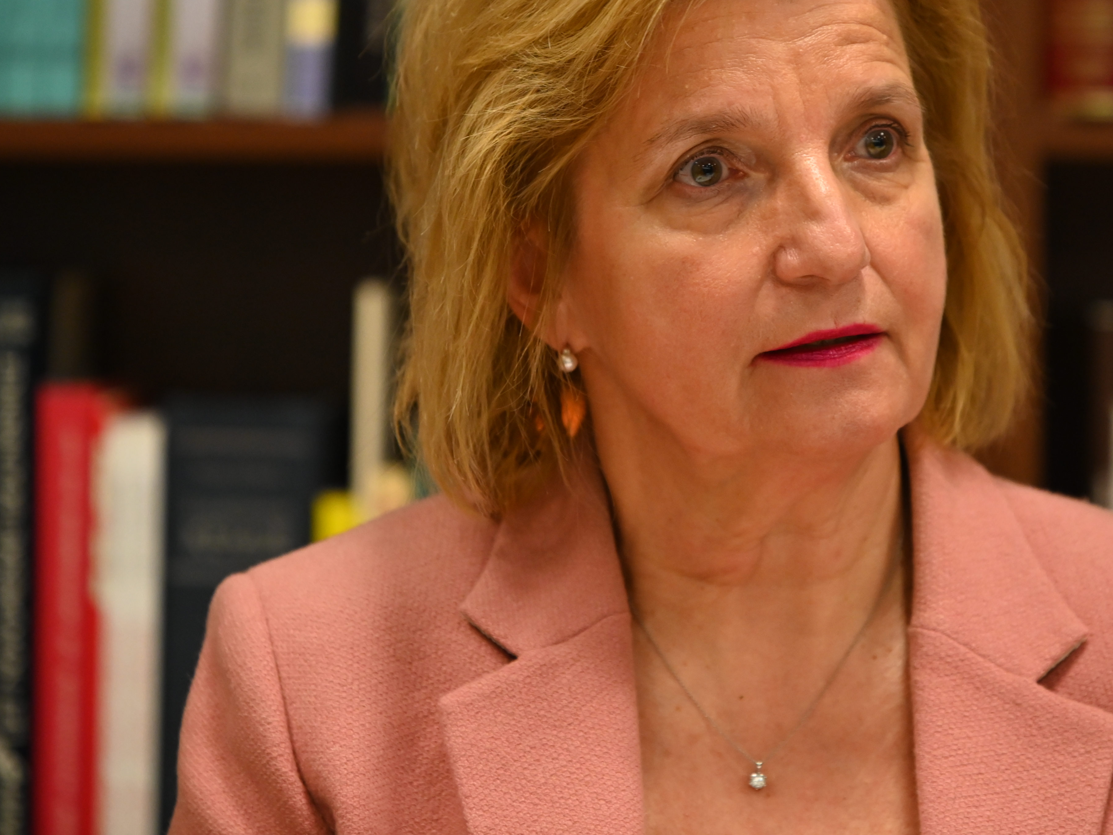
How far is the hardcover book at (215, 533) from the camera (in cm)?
518.5
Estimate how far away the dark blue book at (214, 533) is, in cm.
518.5
